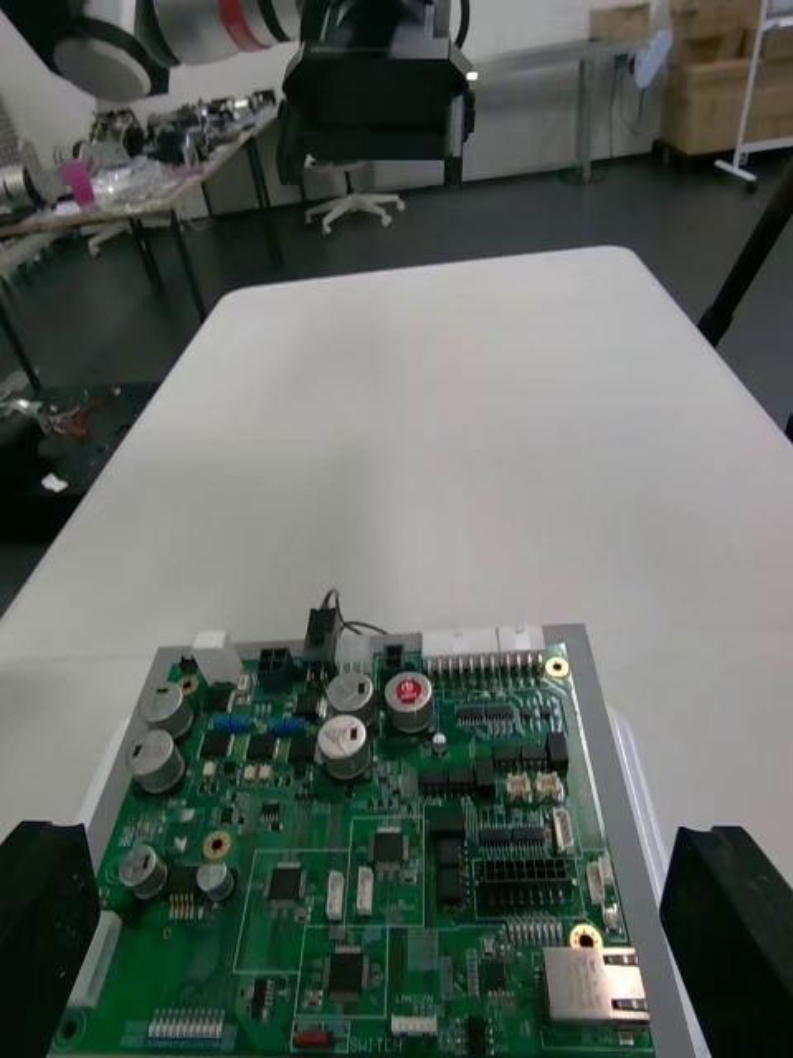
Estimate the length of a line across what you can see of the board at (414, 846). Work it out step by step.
Real size: about 17.1 cm
Edge pixels: (107, 844), (608, 848)
Size in the image = sqrt((608 - 107)^2 + (848 - 844)^2) = 501 px
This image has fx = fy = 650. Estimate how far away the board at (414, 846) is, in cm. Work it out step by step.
Depth = focal length * real size / size in the image = 650 * 17.1 / 501 = 22.2 cm
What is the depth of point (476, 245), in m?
3.575
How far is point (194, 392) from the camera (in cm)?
86.4
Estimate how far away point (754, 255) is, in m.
1.063
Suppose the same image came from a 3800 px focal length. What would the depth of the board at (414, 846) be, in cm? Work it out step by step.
Depth = focal length * real size / size in the image = 3800 * 17.1 / 501 = 129.7 cm
